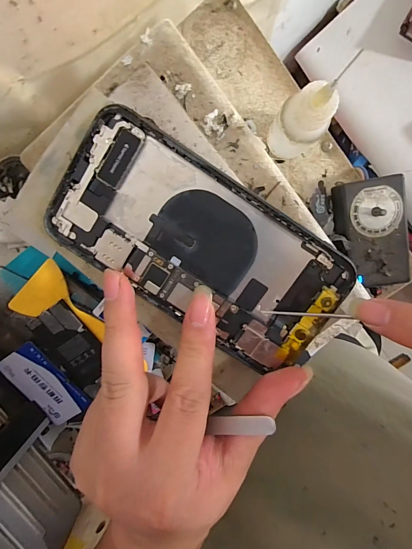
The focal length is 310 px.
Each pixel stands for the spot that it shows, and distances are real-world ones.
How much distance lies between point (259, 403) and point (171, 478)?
52mm

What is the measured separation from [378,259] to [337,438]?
15.7 cm

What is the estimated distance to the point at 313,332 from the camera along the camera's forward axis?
161 mm

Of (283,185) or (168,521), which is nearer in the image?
(168,521)

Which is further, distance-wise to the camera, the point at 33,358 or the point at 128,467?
the point at 33,358

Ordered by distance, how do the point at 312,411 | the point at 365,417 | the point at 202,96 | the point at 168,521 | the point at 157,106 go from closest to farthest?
the point at 168,521
the point at 157,106
the point at 202,96
the point at 365,417
the point at 312,411

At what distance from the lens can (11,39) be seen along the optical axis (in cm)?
24.3

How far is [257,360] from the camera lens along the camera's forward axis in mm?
164

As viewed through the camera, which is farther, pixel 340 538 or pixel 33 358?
pixel 33 358

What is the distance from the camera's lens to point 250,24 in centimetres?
25.4

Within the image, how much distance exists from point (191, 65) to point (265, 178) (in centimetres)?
8.5

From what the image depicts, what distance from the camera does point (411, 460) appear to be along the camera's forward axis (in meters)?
0.225

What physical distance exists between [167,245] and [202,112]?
100mm

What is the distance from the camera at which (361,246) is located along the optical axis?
0.254 meters

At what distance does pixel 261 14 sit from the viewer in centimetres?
47.9

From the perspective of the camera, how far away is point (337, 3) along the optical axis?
2.058ft

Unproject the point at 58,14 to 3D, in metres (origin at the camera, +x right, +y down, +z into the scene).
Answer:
(-0.120, -0.212, 0.249)

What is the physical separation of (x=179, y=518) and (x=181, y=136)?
176 millimetres

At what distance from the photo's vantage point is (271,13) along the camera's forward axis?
1.629 ft

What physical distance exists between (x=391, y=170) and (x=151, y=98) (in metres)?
0.776

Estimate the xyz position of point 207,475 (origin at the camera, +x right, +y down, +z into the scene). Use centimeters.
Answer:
(0.1, 10.0, 15.2)

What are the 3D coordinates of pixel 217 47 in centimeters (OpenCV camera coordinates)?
(0.9, -19.2, 25.9)

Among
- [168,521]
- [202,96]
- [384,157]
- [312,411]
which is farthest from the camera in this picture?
[384,157]
